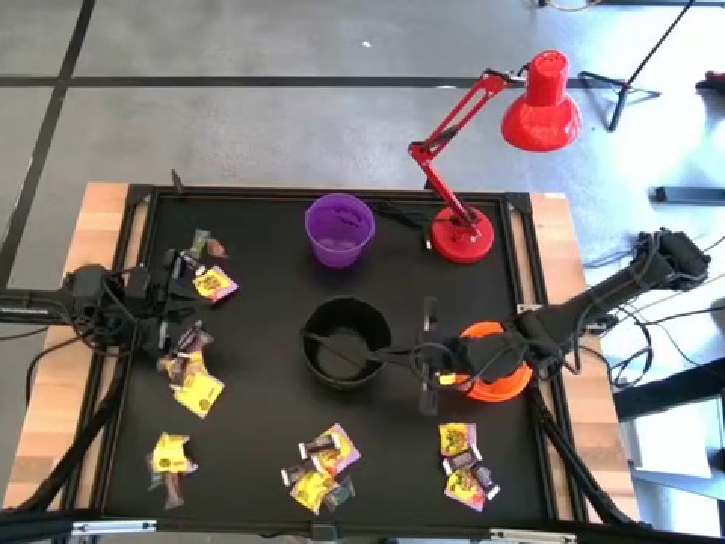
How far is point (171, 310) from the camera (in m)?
0.819
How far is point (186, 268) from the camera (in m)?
0.904
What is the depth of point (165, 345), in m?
0.847
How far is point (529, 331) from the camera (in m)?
0.699
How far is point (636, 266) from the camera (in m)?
0.679
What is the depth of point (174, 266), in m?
0.876
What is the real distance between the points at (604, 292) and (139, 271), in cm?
71.4
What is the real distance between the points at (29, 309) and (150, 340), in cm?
24.8
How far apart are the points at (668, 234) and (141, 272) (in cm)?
83.1
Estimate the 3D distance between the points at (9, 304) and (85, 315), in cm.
14.5
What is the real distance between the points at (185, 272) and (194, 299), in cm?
8.4
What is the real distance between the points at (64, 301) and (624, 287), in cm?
90.8
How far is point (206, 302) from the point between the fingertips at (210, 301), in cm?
0.9
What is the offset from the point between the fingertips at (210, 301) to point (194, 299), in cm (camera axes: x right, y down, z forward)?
-3.0, -0.2, 0.5
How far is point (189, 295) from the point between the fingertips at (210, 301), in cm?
3.8
